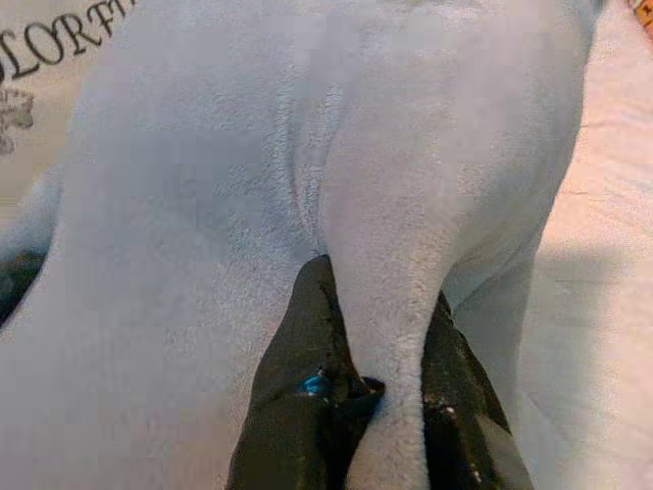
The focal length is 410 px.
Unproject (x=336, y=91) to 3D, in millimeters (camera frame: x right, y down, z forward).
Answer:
(2, -35, 97)

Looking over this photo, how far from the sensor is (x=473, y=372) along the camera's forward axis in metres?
0.06

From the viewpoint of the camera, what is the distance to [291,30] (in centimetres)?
10.8

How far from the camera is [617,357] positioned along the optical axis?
28.7 centimetres

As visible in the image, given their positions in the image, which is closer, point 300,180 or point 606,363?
point 300,180

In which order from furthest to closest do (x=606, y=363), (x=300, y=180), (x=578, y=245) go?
1. (x=578, y=245)
2. (x=606, y=363)
3. (x=300, y=180)

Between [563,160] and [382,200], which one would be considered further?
[563,160]

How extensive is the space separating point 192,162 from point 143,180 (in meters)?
0.01

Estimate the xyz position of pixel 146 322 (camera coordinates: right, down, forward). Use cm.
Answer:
(-4.2, 1.9, 9.6)

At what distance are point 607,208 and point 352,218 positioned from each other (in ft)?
1.38

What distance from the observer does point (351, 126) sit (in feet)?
0.30

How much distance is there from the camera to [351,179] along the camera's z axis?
0.274ft

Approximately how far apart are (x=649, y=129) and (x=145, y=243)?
0.58m

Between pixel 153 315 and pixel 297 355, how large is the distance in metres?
0.05

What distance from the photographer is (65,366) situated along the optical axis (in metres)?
0.09

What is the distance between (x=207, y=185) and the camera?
0.10 m

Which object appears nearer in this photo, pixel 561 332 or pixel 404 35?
pixel 404 35

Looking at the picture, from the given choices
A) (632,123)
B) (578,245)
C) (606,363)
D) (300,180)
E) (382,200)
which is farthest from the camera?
(632,123)

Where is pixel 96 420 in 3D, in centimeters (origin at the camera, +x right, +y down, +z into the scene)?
(-4.8, 3.8, 8.6)

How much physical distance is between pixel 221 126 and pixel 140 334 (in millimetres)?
54

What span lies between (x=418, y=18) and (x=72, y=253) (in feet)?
0.35

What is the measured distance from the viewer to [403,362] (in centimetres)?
5.9

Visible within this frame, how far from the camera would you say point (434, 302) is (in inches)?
2.49
